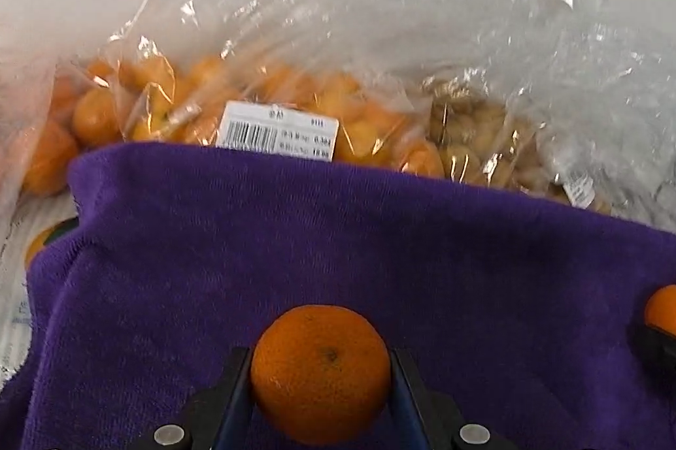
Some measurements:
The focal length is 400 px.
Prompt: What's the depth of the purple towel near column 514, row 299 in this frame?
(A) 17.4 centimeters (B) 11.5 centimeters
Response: A

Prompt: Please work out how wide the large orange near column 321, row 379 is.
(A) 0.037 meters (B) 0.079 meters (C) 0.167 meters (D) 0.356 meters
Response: A

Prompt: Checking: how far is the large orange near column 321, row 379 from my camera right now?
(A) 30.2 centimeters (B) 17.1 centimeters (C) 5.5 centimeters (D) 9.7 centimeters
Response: D

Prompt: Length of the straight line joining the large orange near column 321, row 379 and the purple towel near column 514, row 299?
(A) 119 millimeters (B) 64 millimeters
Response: A

